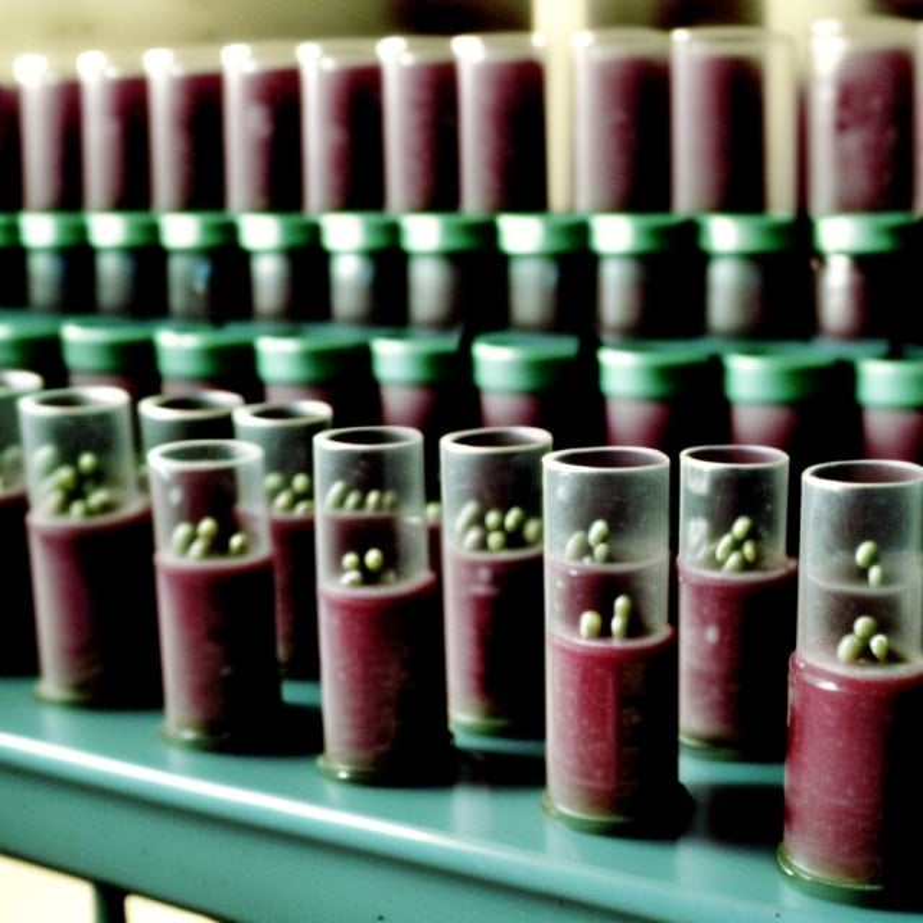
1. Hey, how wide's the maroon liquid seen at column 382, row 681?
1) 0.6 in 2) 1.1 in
2)
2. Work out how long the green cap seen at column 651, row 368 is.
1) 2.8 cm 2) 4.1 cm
1)
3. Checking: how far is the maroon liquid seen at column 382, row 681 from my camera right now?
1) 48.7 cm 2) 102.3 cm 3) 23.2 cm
1)
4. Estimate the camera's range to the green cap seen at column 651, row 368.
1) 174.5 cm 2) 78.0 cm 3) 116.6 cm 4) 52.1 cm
4)
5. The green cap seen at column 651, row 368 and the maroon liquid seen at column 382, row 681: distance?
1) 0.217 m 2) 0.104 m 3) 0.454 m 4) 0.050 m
2)
